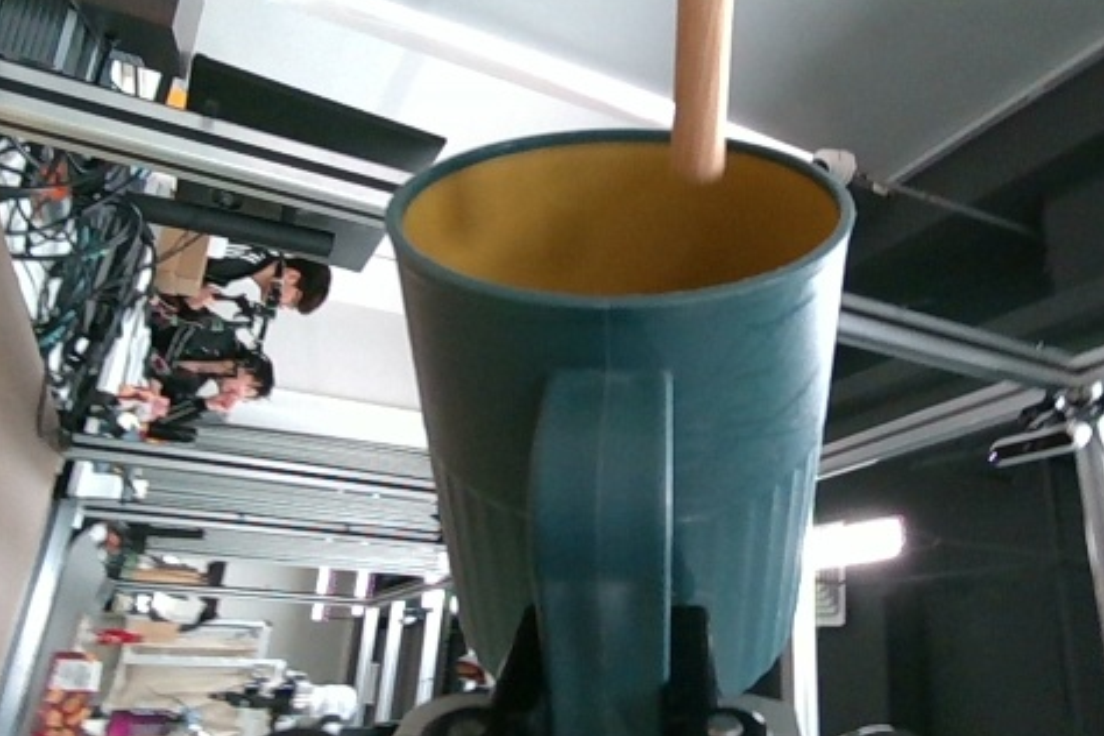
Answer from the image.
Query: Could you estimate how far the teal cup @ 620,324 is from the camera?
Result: Roughly 12.4cm.
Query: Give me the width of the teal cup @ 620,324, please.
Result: The teal cup @ 620,324: about 6.5cm.
